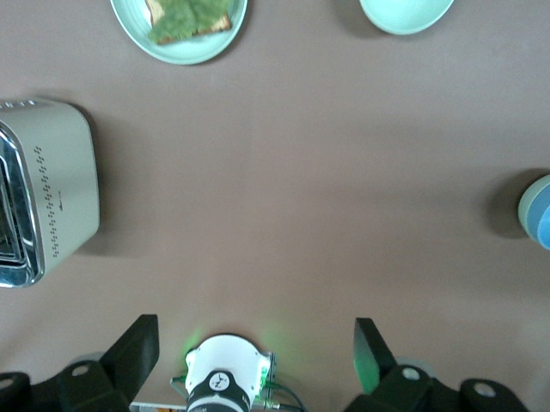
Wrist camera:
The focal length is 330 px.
Need to know the nearer one: the spot at pixel (138,397) or the spot at pixel (449,307).
The spot at pixel (449,307)
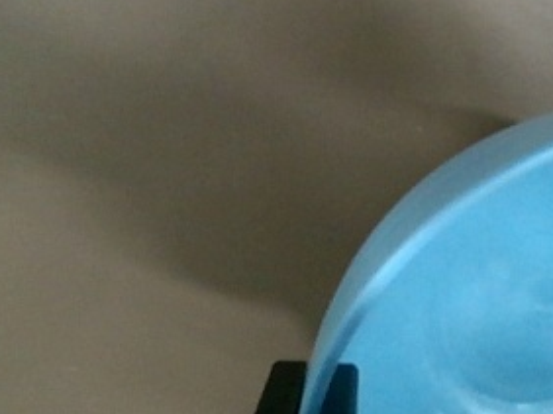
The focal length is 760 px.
Need to know the nearer one: the spot at pixel (244,395) or the spot at pixel (442,18).
The spot at pixel (442,18)
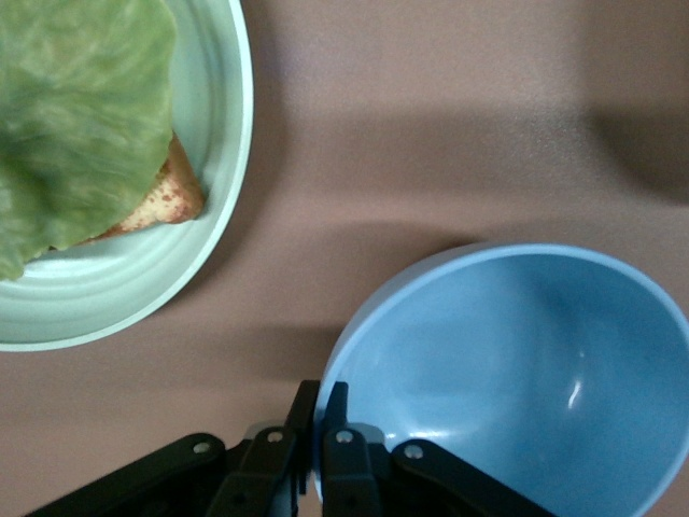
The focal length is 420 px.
Need to know the nearer one: the spot at pixel (139,413) or the spot at pixel (383,212).
The spot at pixel (383,212)
